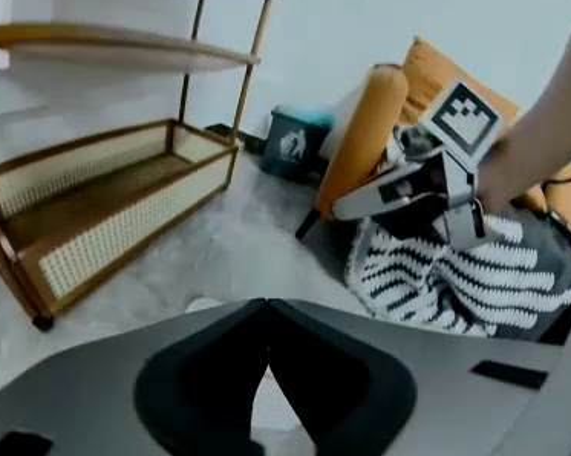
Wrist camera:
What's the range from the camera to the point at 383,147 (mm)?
513 mm.
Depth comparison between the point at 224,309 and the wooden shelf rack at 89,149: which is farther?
The wooden shelf rack at 89,149.
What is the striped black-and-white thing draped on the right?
A knitted-looking blanket or throw
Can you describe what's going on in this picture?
A wrist or gripper camera looks across a room with a pale grey floor and light walls. On the left is a wooden rack with woven-look side panels, and on the right is an orange seat with a striped throw by it. Someone's arm reaches in from the right beside a handheld device bearing a black-and-white square marker, and a dark bin stands in the background.
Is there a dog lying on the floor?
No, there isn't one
